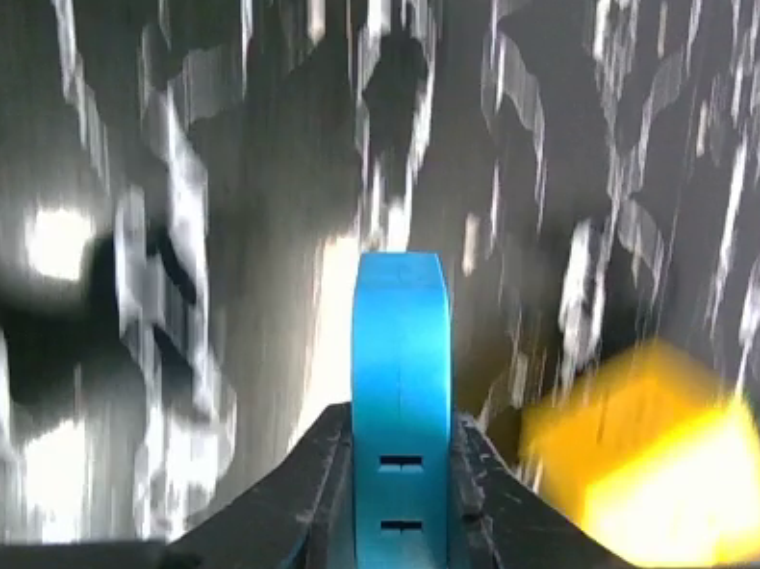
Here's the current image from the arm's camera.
**Question:** To be placed on the blue block at 401,306, does the yellow block at 649,454 have to go down or up in the frame?
**Answer:** Up

**Question:** Would going 6.9cm forward leave the gripper's fingertips short of the yellow block at 649,454?
**Answer:** No

**Question:** To avoid the yellow block at 649,454, does the gripper go right or left?
**Answer:** Left

**Question:** In this wrist-camera image, is the blue block at 401,306 farther from the camera than the yellow block at 649,454 or closer to it?
**Answer:** Closer

**Question:** In terms of the image's left and right, which way does the yellow block at 649,454 go to reach the blue block at 401,306?
**Answer:** Left

